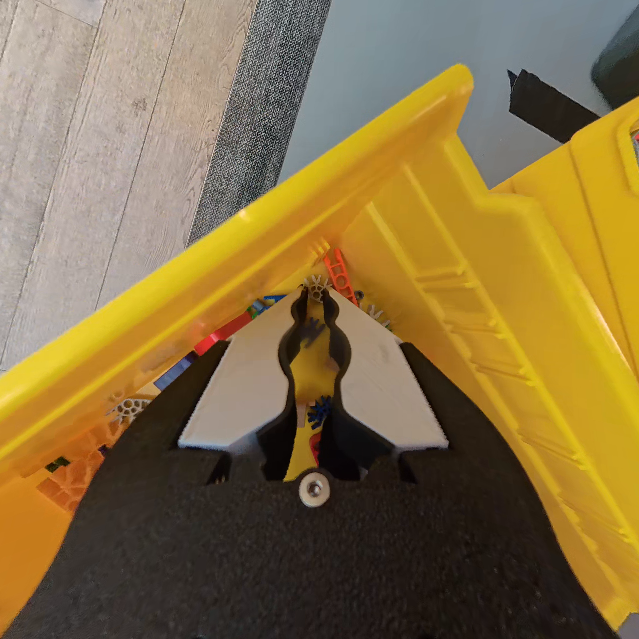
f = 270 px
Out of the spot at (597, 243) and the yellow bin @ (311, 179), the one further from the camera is the spot at (597, 243).
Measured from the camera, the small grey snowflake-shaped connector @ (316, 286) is 15.4 cm away.
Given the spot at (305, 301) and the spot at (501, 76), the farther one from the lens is the spot at (501, 76).
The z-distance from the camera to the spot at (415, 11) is 16.3 cm.
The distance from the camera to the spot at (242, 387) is 7.9 cm.
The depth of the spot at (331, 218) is 8.9 cm.
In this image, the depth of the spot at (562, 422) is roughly 10.5 cm.
